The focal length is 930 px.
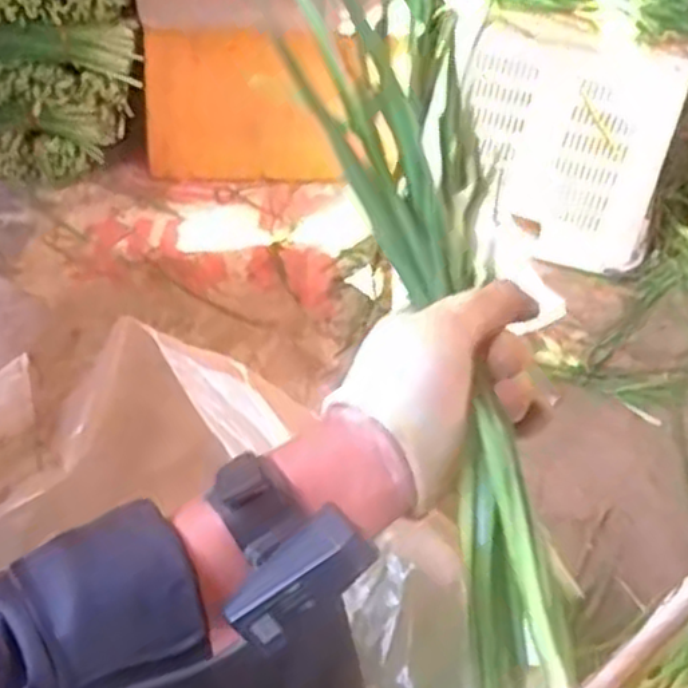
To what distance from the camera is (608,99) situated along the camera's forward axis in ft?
5.75

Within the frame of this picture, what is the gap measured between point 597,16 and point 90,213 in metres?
1.01

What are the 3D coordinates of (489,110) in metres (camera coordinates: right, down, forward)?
(0.259, -0.418, 1.728)

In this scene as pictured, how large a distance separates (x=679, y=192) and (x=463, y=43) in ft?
2.19

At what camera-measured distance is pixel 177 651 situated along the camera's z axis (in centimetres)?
39.9

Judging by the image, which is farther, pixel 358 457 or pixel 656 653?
pixel 656 653

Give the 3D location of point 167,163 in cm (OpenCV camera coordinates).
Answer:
(-35.0, -35.4, 185.2)

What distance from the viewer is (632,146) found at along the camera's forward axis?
1.75m

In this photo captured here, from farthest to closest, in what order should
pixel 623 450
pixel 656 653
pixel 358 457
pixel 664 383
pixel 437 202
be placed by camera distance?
pixel 664 383
pixel 623 450
pixel 656 653
pixel 437 202
pixel 358 457

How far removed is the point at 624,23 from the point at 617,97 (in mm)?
148

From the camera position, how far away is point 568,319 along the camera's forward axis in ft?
5.64

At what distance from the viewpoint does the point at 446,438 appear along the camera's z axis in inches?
17.98

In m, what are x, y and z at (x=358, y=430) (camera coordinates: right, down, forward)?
(0.006, 0.041, 0.444)

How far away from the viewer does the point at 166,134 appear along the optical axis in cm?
181.7

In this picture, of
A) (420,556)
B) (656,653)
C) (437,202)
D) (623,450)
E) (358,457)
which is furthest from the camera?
(623,450)

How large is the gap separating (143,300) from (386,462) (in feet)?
3.94

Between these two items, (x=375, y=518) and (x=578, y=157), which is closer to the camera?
(x=375, y=518)

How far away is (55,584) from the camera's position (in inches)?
15.76

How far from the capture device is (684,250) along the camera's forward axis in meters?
1.91

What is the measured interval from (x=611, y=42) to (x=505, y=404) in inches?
58.21

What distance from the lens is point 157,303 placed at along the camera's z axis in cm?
158.7

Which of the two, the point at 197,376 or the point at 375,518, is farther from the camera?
the point at 197,376

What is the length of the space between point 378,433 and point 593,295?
1444 millimetres
